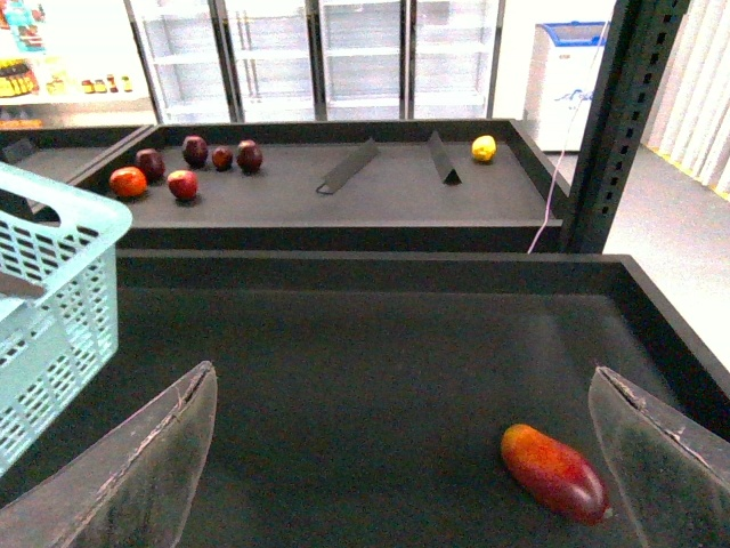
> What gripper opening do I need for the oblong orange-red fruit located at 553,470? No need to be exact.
Close to 7 cm.
